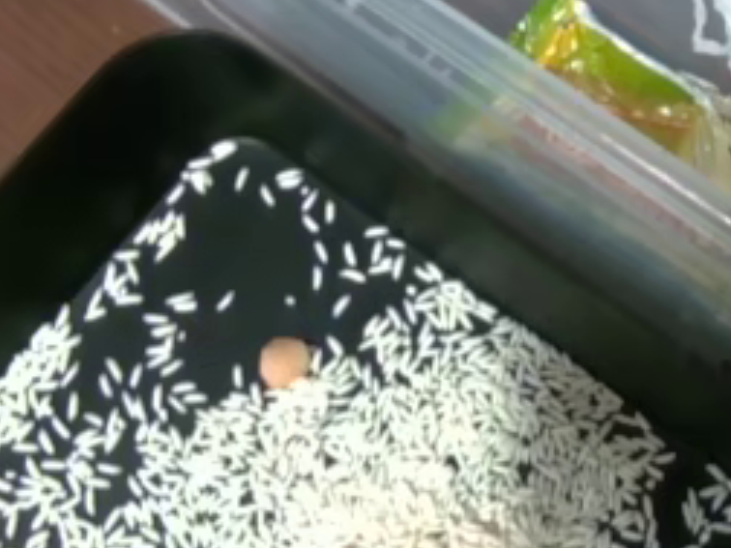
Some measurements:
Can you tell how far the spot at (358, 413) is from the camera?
25.2 cm
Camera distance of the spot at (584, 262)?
24.0 cm
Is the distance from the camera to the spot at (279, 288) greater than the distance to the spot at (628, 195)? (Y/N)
Y
